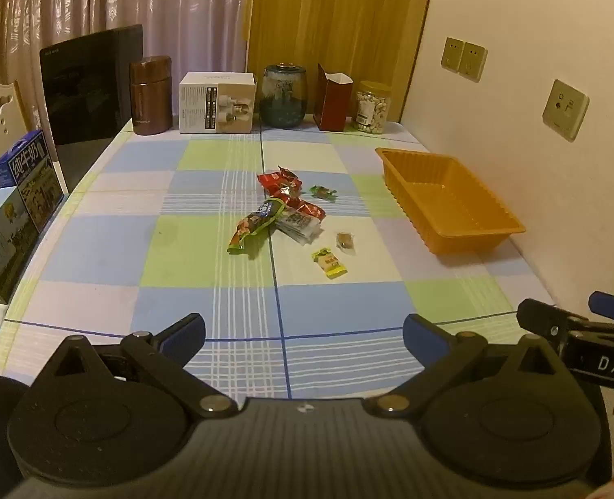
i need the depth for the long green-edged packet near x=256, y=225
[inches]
It's roughly 16.5 inches from the lens.
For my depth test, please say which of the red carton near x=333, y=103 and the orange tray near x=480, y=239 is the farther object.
I'd go with the red carton.
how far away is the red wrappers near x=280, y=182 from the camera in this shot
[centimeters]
Around 48.9 centimeters.
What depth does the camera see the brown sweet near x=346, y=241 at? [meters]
Maybe 0.447 meters.
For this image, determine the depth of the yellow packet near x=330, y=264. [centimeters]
About 40.1 centimeters from the camera.
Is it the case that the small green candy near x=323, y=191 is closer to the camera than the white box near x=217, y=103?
Yes
